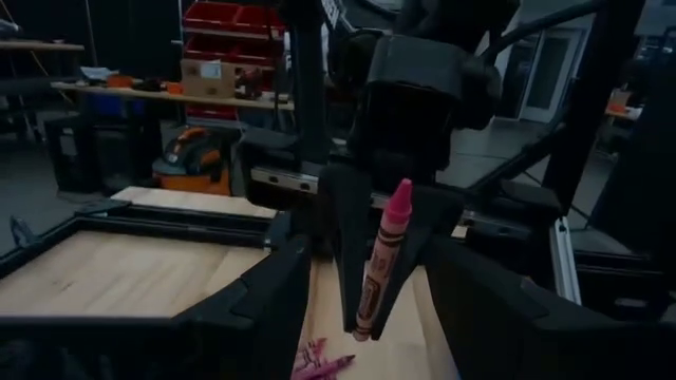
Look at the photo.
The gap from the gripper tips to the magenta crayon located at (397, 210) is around 0.6 in.
